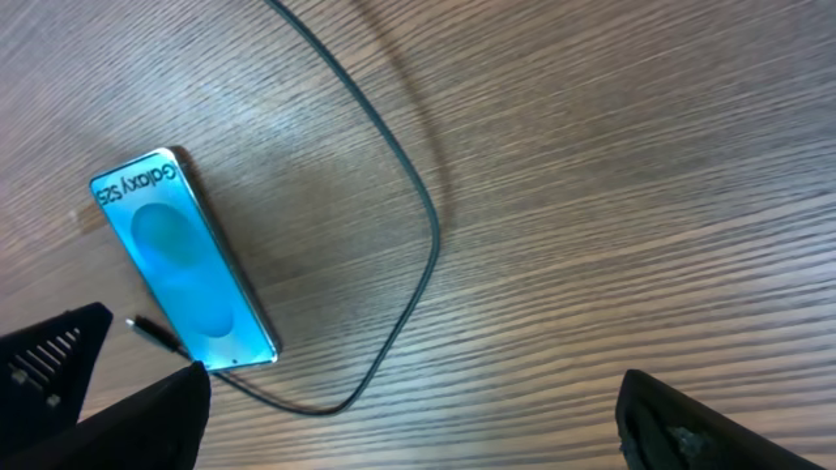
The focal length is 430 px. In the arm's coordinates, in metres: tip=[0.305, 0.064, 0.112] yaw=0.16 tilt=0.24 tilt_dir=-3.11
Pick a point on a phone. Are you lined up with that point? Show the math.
Phone: pixel (163, 226)
Spot straight below the gripper: (474, 210)
Error right in the image: about -0.184 m
Error up in the image: about -0.026 m
Image right, in the arm's axes = (cos(yaw), sin(yaw)) = (cos(0.16), sin(0.16)) = (0.987, 0.159)
Image up, in the arm's axes = (-sin(yaw), cos(yaw)) = (-0.159, 0.987)
Move = error right * image right + error up * image up = -0.184 * (0.987, 0.159) + (-0.026) * (-0.159, 0.987) = (-0.177, -0.055) m
New position = tip + move = (0.305, 0.064) + (-0.177, -0.055) = (0.128, 0.009) m
Length of the move = sqrt((-0.177)^2 + (-0.055)^2) = 0.185 m
Lined up (within 0.02 m)? 0.185 >= 0.02, so no
